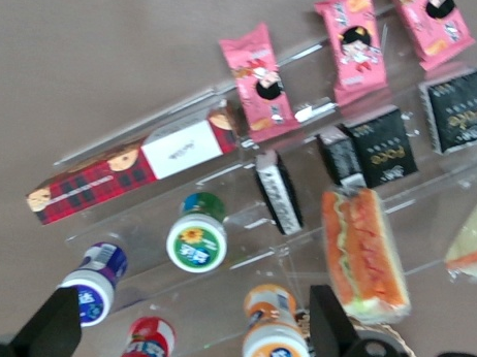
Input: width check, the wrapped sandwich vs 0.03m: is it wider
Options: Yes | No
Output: Yes
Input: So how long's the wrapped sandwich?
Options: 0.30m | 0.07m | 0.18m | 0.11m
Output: 0.11m
